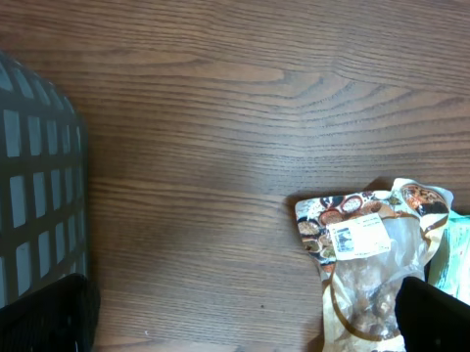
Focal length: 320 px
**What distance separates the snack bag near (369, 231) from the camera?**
28.8 centimetres

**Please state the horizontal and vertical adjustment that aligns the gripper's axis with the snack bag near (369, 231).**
11.2 centimetres right, then 9.9 centimetres down

